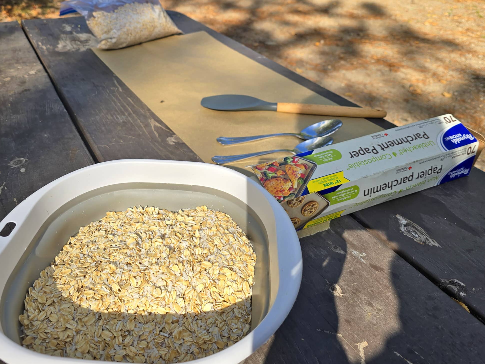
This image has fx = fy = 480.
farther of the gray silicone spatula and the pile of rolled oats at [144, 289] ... The gray silicone spatula
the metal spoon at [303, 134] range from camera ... 68.0 cm
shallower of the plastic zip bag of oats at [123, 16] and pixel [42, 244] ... Pixel [42, 244]
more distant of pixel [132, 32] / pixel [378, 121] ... Pixel [132, 32]
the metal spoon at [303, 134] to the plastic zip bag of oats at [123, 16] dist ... 52.2 cm
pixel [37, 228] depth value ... 48.1 cm
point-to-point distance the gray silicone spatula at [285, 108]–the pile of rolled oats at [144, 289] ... 39.0 cm
